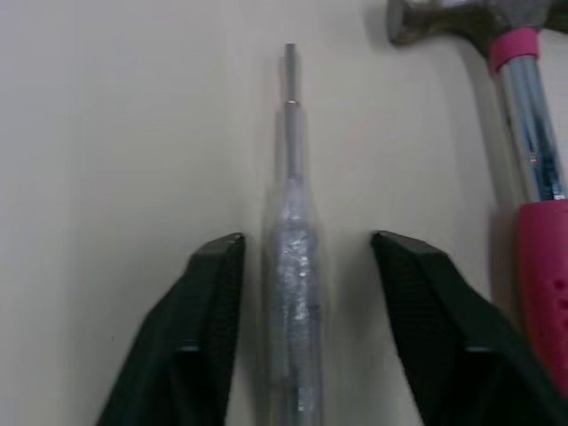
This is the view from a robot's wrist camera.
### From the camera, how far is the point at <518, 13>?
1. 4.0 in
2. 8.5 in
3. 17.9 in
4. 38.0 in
1

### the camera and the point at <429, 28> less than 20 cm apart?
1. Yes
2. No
1

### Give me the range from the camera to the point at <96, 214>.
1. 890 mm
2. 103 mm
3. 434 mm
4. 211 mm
2

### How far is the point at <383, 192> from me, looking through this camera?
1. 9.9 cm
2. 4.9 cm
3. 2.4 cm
1

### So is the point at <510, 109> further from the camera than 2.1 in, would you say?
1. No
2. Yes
2

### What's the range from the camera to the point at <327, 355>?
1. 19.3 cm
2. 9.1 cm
2

